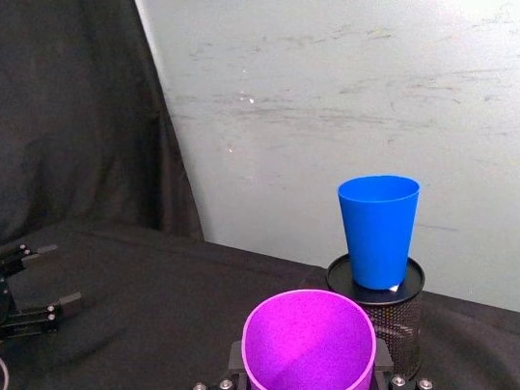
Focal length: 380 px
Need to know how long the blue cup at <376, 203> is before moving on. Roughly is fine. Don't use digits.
Ninety-six millimetres

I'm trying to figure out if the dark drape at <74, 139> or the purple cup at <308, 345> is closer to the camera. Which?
The purple cup

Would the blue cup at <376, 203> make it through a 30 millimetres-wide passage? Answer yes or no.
No

